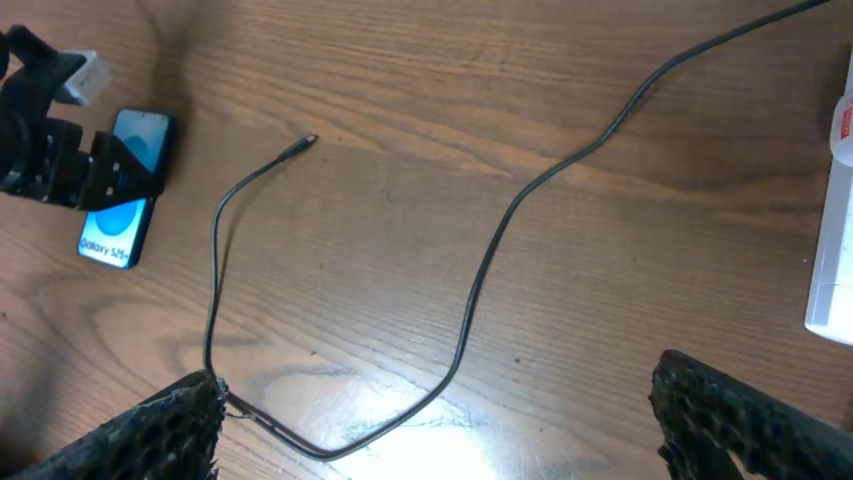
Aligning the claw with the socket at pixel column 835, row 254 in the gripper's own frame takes 25 centimeters right and 4 centimeters down.
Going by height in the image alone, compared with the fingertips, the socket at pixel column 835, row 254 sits higher.
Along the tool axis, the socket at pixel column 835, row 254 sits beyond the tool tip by 16 centimeters.
